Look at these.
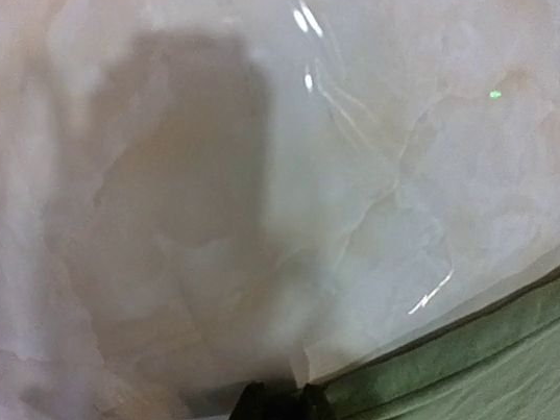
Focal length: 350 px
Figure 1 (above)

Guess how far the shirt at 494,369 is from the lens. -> 12.2 cm
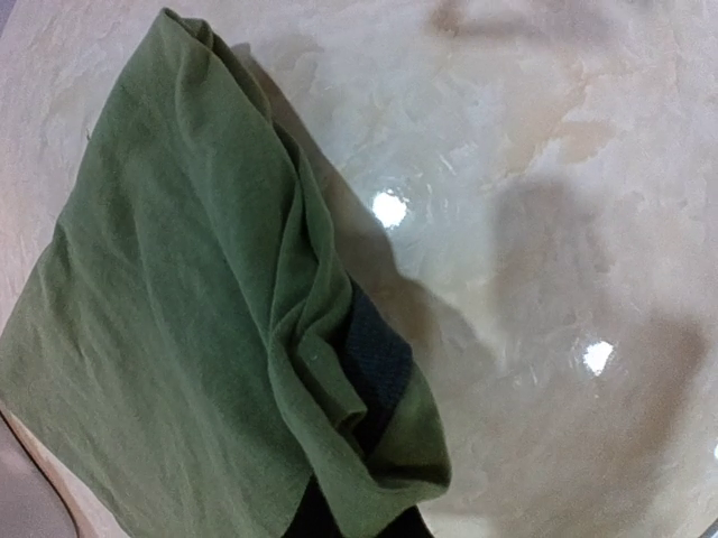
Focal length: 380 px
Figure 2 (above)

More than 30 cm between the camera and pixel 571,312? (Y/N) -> N
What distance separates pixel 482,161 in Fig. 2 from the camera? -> 13.6 cm
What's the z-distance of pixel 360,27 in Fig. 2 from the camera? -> 14.1 cm
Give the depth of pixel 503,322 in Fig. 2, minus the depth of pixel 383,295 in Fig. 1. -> 4.5 cm
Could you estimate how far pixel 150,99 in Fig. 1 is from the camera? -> 6.7 cm
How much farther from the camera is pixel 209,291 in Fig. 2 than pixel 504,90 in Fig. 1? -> 4.8 cm
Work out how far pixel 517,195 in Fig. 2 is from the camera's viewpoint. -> 13.4 cm
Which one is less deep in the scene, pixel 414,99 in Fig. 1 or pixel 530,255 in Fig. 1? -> pixel 414,99 in Fig. 1
